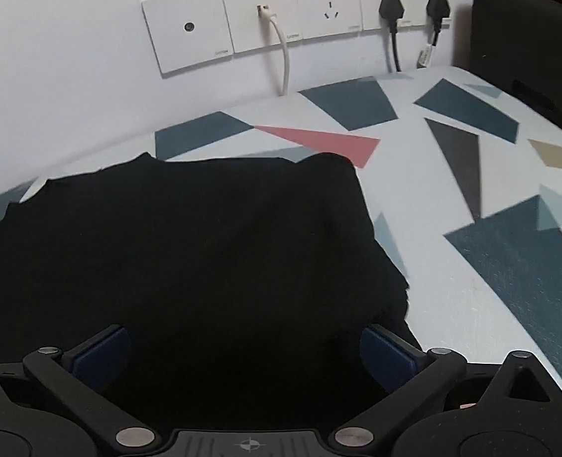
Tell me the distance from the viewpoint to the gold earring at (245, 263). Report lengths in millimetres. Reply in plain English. No gold earring in view, so I can't say.
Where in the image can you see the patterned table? (512, 251)
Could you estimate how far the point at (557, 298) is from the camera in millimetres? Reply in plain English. Around 195 millimeters.
